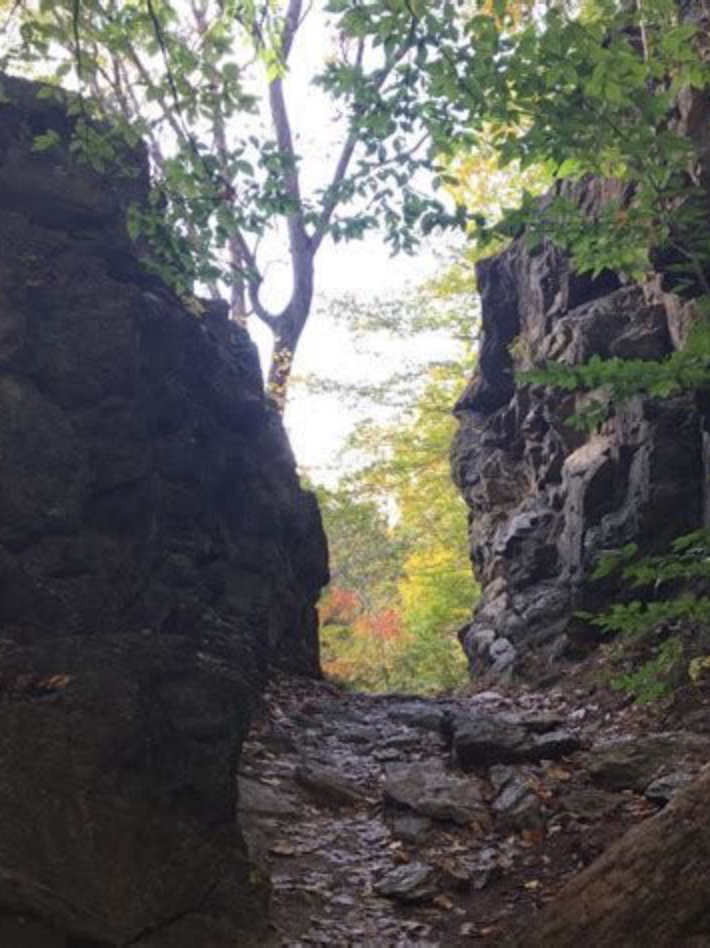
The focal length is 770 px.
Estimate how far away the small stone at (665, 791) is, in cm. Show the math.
Opposite edges: (649, 802), (683, 771)
Physical size ≈ 34.4 cm
Size in the image = √((683 - 649)² + (802 - 771)²) = 46 px
Distance from the camera = focal length · physical size / size in the image = 770 · 34.4 / 46 = 575.8 cm
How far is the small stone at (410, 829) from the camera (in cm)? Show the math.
Opposite edges: (392, 829), (433, 829)
Physical size ≈ 33.2 cm
Size in the image = 433 - 392 = 41 px
Distance from the camera = focal length · physical size / size in the image = 770 · 33.2 / 41 = 623.5 cm
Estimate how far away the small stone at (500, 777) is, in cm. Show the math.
Opposite edges: (487, 775), (517, 775)
Physical size ≈ 27.1 cm
Size in the image = 517 - 487 = 30 px
Distance from the camera = focal length · physical size / size in the image = 770 · 27.1 / 30 = 695.6 cm
